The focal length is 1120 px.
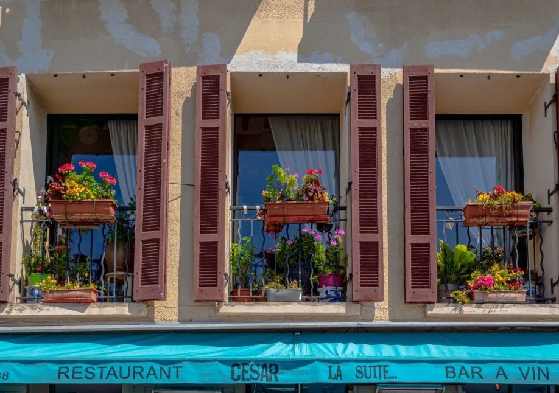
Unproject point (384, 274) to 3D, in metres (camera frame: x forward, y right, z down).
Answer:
(11.95, 1.12, 0.83)

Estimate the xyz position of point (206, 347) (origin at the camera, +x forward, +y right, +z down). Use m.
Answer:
(11.37, -0.74, 1.54)

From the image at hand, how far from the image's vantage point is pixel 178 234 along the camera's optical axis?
39.7ft

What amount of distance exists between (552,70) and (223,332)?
472cm

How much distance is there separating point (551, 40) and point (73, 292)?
601 centimetres

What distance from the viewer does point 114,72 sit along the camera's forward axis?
41.5 feet

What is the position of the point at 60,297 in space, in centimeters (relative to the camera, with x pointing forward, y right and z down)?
(1191, -233, 107)

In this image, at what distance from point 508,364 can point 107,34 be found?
228 inches

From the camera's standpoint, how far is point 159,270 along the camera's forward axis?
463 inches

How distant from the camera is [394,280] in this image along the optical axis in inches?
470

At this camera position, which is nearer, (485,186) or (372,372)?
(372,372)

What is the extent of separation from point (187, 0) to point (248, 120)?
5.49ft

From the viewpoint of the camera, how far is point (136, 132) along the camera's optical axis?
13.6m

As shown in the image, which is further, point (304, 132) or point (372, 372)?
point (304, 132)

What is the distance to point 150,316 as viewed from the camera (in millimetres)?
11831

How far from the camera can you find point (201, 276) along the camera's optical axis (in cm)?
1178

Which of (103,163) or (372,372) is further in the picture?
(103,163)

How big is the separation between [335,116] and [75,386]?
14.4 ft

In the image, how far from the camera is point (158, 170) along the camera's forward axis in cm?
1208

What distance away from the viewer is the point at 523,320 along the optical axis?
11.7 meters

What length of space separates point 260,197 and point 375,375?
3148 mm
